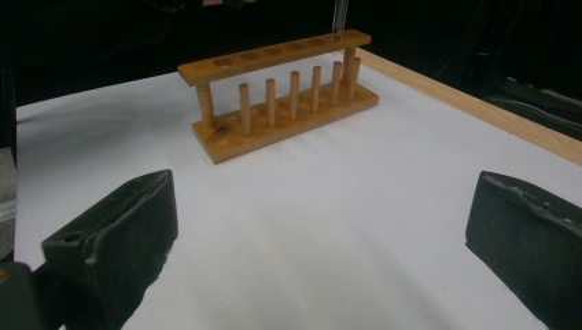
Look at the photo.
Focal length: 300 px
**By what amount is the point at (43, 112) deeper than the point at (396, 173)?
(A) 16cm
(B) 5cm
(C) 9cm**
C

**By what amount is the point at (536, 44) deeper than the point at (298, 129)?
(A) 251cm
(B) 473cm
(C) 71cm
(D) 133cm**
D

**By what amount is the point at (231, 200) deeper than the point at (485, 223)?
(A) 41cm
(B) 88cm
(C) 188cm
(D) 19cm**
D

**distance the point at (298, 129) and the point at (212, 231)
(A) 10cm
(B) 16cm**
B

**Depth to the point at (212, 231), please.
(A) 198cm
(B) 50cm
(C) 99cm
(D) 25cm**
D

